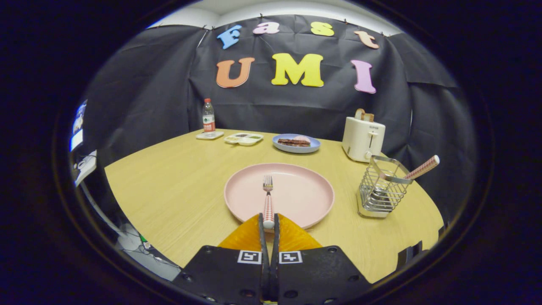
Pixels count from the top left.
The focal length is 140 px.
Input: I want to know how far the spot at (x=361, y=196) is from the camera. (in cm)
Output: It's 21.6 cm away.
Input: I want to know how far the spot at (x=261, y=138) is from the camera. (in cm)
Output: It's 60.3 cm away.
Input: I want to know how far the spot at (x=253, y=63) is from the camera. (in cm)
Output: It's 74.2 cm away.
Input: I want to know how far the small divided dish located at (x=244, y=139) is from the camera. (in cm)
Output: It's 57.9 cm away.
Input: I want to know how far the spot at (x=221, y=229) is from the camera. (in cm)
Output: It's 16.0 cm away.
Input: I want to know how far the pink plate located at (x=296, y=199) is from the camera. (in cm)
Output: It's 23.7 cm away.
